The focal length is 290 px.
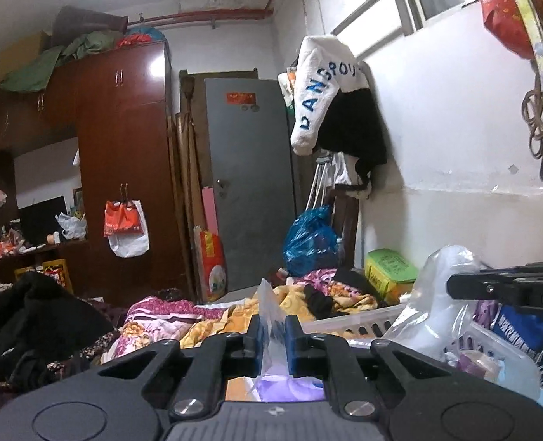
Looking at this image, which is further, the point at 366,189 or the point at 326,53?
the point at 366,189

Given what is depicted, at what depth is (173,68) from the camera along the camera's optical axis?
2.544 metres

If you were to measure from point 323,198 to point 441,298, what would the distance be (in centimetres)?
169.3

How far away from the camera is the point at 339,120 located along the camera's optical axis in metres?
1.205

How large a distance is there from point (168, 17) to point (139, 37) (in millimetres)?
661

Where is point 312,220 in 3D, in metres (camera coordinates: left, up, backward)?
(-0.246, -0.001, -1.728)

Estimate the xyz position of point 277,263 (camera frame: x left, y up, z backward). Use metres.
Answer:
(-0.056, -0.409, -2.767)

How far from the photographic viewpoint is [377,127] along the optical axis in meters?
1.277

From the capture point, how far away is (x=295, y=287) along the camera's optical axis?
47.92 inches

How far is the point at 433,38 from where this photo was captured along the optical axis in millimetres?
836

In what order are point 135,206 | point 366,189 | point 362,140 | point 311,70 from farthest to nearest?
point 135,206 → point 366,189 → point 362,140 → point 311,70

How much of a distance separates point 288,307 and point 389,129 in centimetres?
93.1

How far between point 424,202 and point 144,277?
2078 millimetres

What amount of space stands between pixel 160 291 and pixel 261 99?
1.939 metres

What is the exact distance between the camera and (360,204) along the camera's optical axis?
159.7cm

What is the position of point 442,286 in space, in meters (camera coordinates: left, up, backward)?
(-0.138, -0.049, -0.200)

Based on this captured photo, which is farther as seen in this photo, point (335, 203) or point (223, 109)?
point (223, 109)

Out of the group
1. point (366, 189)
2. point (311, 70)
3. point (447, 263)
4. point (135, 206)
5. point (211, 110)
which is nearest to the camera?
point (447, 263)

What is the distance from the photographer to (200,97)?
2.532 meters

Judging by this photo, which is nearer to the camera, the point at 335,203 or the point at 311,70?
the point at 311,70

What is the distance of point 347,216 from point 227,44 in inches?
89.65

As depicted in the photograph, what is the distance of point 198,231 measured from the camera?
2.461 metres

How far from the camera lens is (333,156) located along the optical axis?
1.626 metres
